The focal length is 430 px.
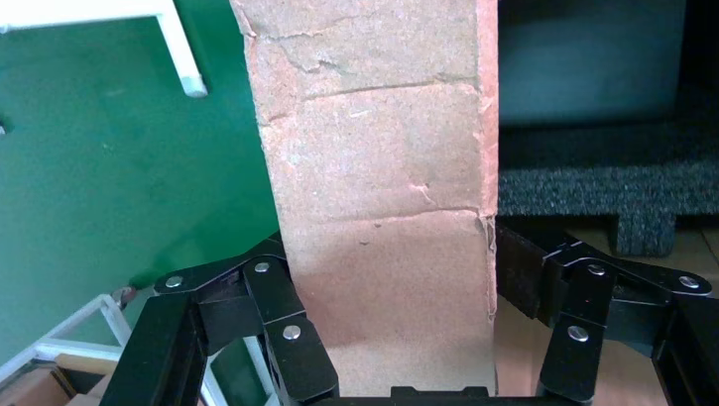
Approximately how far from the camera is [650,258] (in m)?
0.34

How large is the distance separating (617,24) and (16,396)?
166.4 centimetres

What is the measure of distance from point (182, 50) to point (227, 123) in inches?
8.81

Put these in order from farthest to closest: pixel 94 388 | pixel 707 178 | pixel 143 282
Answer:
1. pixel 143 282
2. pixel 94 388
3. pixel 707 178

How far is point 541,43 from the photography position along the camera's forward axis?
36.2 cm

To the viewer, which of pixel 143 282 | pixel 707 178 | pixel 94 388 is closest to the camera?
pixel 707 178

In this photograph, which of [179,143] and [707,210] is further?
[179,143]

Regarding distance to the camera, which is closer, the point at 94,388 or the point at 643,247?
the point at 643,247

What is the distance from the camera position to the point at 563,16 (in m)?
0.35

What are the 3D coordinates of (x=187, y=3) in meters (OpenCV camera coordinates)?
(-0.433, -0.506, 1.097)

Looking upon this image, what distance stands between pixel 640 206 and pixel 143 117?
54.94 inches

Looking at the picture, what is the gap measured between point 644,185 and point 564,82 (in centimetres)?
12.1

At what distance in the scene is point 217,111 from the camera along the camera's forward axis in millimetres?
1260

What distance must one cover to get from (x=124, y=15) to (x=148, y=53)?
201mm

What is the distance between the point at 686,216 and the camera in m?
0.38

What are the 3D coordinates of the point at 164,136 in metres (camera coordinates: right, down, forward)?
(-0.612, -0.211, 1.380)

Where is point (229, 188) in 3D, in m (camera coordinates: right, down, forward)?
(-0.420, -0.047, 1.424)

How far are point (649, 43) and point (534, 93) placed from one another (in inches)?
3.80

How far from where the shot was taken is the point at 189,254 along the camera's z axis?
66.12 inches

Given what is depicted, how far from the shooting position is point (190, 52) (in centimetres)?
116.4

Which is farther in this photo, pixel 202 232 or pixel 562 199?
pixel 202 232

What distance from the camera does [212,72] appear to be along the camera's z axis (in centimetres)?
119.3

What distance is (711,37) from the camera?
37.4cm
